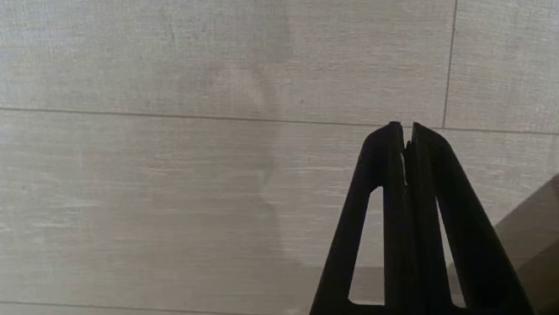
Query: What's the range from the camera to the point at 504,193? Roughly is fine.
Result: approx. 45 centimeters
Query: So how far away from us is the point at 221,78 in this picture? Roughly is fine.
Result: approx. 45 centimeters
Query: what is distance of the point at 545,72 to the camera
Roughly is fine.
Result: approx. 40 centimeters
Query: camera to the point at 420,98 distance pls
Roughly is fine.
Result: approx. 43 centimeters
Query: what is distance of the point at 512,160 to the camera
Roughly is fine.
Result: approx. 43 centimeters
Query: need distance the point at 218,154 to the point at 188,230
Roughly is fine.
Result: approx. 8 centimeters
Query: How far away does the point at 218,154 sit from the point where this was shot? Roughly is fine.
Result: approx. 47 centimeters
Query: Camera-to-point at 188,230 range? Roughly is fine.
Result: approx. 51 centimeters
